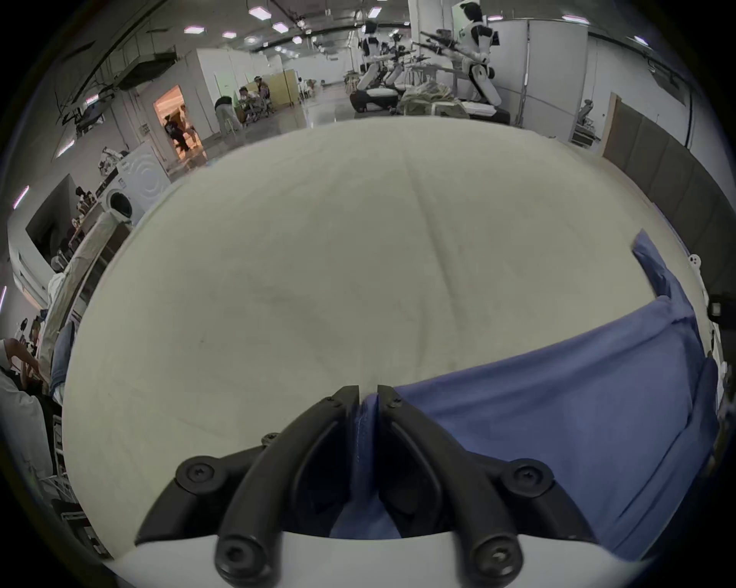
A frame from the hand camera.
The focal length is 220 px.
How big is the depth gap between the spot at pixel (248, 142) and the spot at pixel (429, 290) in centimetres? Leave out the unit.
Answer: 256
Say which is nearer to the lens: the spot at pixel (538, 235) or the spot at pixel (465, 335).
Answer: spot at pixel (465, 335)
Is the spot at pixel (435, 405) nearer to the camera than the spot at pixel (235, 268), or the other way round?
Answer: spot at pixel (435, 405)
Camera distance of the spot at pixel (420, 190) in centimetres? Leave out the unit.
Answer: 26
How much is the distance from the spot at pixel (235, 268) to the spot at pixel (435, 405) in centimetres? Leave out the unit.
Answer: 24
